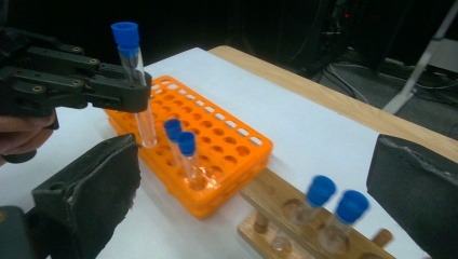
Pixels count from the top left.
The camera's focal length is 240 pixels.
how long the blue cap at (322, 189) is? Give it in cm.
It comes to about 2.1 cm.
For this image, determine the depth of the blue cap at (322, 189). Give it in cm.
Around 15.1 cm.
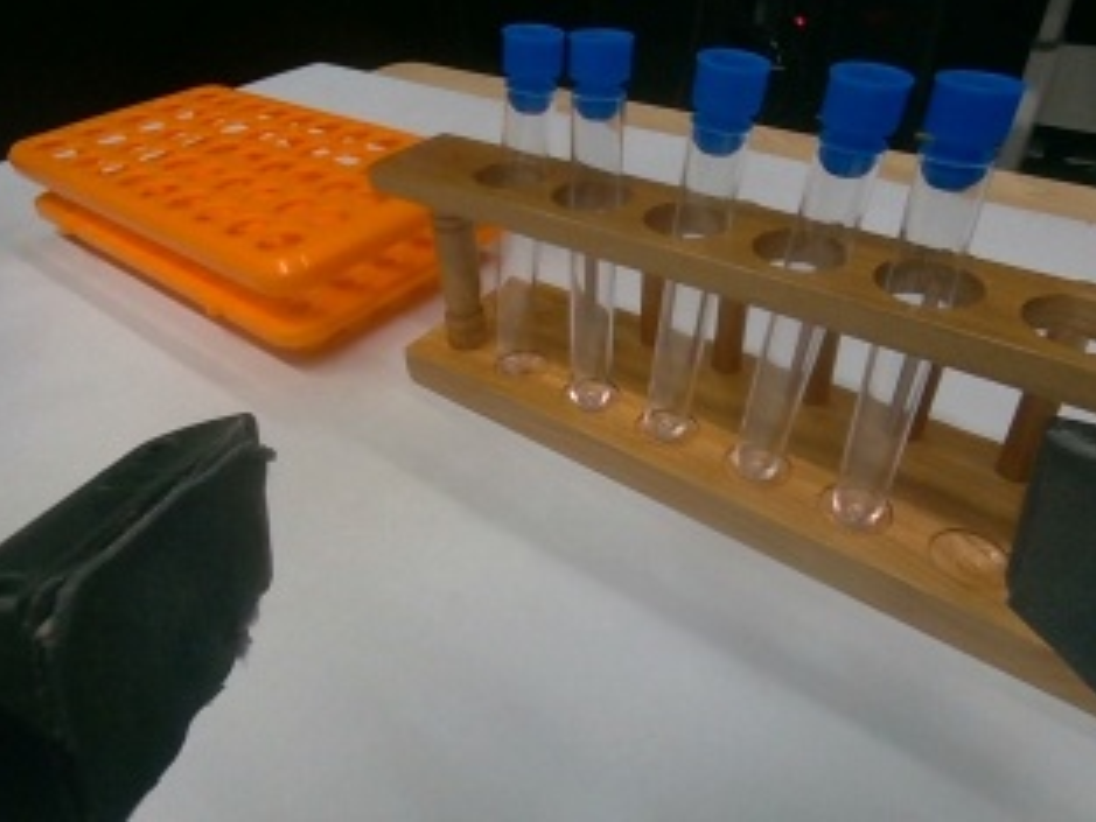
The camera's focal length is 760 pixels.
For this image, determine the depth of the blue-capped tube at (866, 96). Give it in cm.
Around 14.9 cm.
